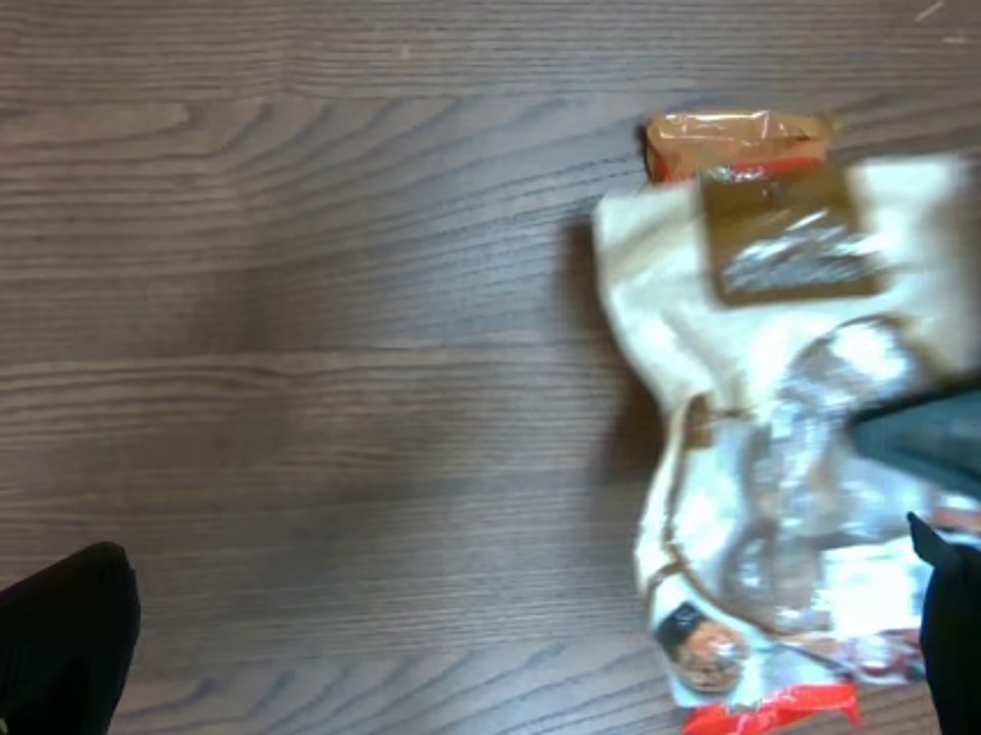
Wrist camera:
Query: How far left or right should I steer the arm to line up with the packet seen at (784, 577)?
Result: right 11.2 cm
Query: How far forward of the tool tip is the packet seen at (784, 577), along the tool axis?
Result: 16.6 cm
